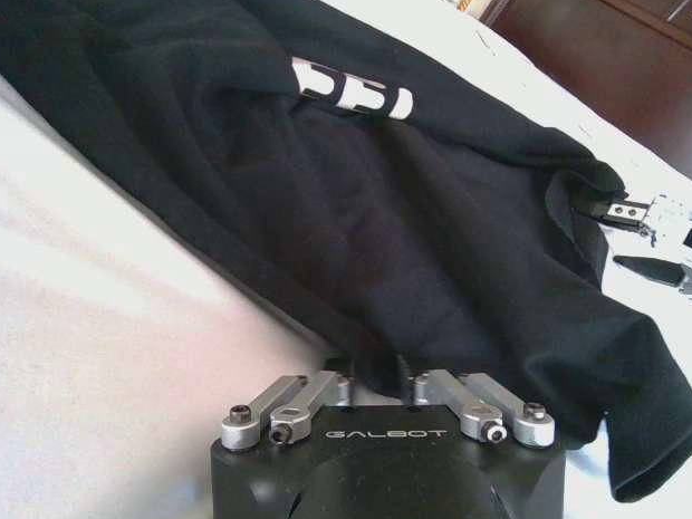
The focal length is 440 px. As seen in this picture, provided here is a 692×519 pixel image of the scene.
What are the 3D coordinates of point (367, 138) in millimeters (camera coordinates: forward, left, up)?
(339, -17, 92)

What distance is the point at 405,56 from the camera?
35.4cm

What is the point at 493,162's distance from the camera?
0.429m

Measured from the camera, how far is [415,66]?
0.360m

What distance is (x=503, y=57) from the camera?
83.4 cm

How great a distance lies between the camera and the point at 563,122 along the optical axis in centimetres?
69.9

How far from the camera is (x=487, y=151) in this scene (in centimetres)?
41.6

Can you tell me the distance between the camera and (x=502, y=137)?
1.337ft

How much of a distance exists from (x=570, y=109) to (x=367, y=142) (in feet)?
2.034

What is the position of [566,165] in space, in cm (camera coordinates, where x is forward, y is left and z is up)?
(45.0, -22.7, 9.6)

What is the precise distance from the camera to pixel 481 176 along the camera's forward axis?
1.342 feet
